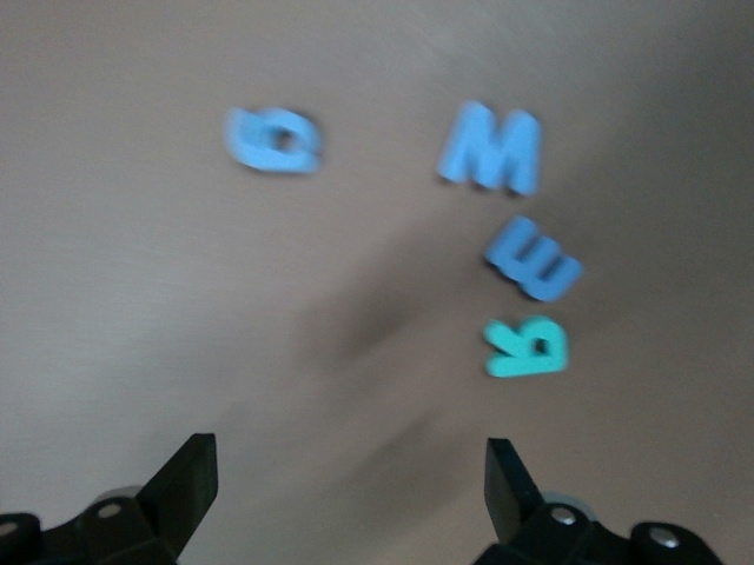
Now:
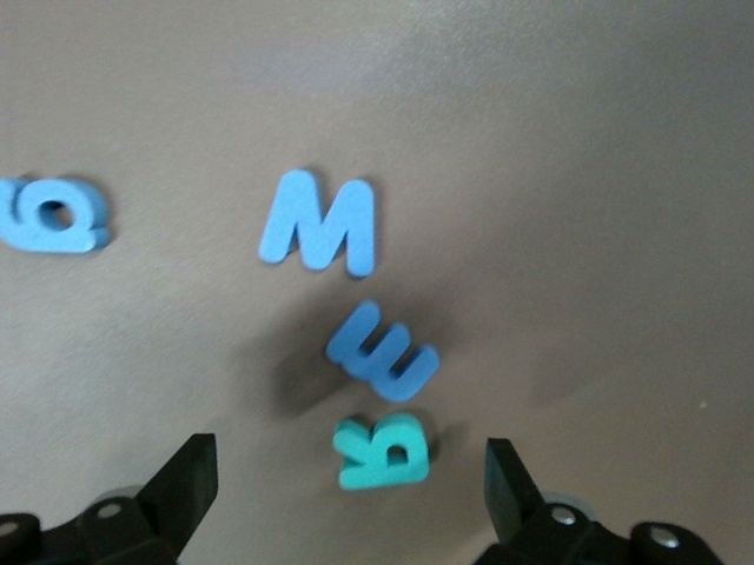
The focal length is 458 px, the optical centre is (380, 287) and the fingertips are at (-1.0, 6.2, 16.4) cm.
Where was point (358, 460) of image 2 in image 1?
[507, 351]
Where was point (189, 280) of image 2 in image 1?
[379, 194]
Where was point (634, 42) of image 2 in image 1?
out of view
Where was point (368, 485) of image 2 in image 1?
[515, 373]
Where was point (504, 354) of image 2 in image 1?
[632, 268]
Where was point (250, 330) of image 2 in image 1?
[424, 235]
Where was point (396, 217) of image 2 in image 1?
[555, 147]
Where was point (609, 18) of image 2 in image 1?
out of view
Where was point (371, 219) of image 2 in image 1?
[534, 148]
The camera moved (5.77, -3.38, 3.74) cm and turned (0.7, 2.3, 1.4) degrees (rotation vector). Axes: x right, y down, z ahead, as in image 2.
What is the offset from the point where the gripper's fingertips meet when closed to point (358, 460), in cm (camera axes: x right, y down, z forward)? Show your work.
Same point in image 1: (507, 351)
Lens distortion: small
With the camera's turn undone = (507, 351) rotated by (-0.7, -2.3, -1.4) degrees = (489, 353)
Parallax in x = 489 - 358 = 131 px
Pixels from centre = 489 - 380 = 109 px
Depth = (focal length * move right - pixels from centre * move ahead) / parallax = (458 * 5.77 - 109 * 3.74) / 131 = (2642.66 - 407.66) / 131 = 2235 / 131 = 17.1 cm
Right of the camera = (x - centre x) * depth / focal length = (358 - 380) * 17.1 / 458 = -0.8 cm
Down from the camera = (y - centre y) * depth / focal length = (460 - 287) * 17.1 / 458 = 6.5 cm
From the fingertips = (right, down, depth) - fingertips = (-0.8, 6.5, 17.1) - (-1.0, 6.2, 16.4) = (0.2, 0.3, 0.7) cm
Would the fingertips close on that exact spot? maybe
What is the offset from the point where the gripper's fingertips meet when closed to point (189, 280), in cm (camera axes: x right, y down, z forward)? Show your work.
Same point in image 1: (379, 194)
Lens distortion: small
With the camera's turn undone = (379, 194) rotated by (-0.7, -2.3, -1.4) degrees = (358, 200)
Parallax in x = 358 - 189 = 169 px
Pixels from centre = 358 - 380 = -22 px
Depth = (focal length * move right - pixels from centre * move ahead) / parallax = (458 * 5.77 - (-22) * 3.74) / 169 = (2642.66 - (-82.28)) / 169 = 2724.94 / 169 = 16.1 cm
Right of the camera = (x - centre x) * depth / focal length = (189 - 380) * 16.1 / 458 = -6.7 cm
Down from the camera = (y - centre y) * depth / focal length = (280 - 287) * 16.1 / 458 = -0.2 cm
From the fingertips = (right, down, depth) - fingertips = (-6.7, -0.2, 16.1) - (-1.0, 6.2, 16.4) = (-5.7, -6.4, -0.3) cm
Would the fingertips close on that exact spot? no
